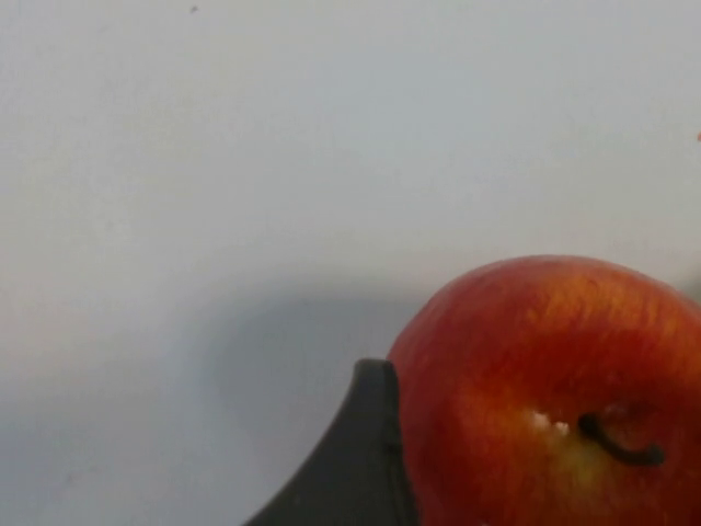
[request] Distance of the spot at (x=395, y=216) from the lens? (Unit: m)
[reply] ~0.207m
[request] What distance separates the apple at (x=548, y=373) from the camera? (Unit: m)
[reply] ~0.134m
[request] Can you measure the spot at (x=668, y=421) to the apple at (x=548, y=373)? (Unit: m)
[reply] ~0.027m
